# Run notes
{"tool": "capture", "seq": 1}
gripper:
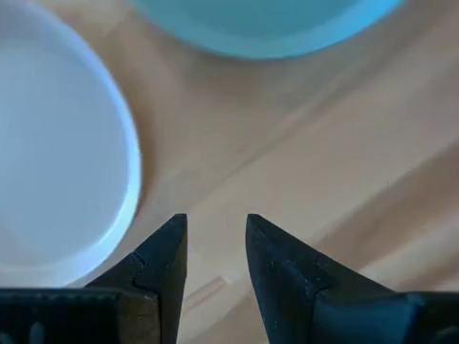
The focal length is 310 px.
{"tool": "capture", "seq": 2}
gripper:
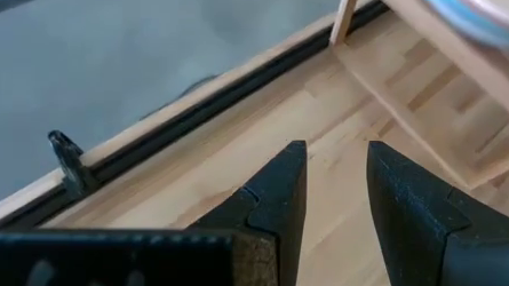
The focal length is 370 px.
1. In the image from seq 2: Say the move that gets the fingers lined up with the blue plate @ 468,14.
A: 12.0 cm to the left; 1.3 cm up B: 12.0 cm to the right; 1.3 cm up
B
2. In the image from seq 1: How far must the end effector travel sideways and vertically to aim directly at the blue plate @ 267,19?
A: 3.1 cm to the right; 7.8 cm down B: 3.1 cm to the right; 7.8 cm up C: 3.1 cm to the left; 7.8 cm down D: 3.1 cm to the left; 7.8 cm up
B
